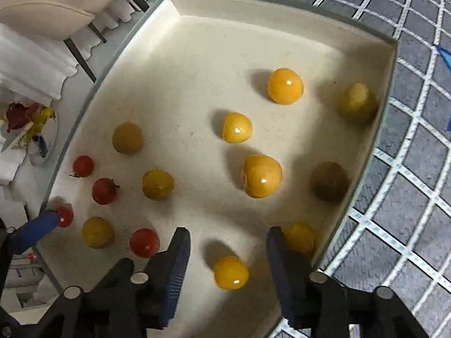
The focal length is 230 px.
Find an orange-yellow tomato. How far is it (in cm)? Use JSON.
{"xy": [231, 272], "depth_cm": 12.2}
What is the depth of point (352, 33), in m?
0.123
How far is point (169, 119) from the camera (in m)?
0.174
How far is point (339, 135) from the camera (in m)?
0.136
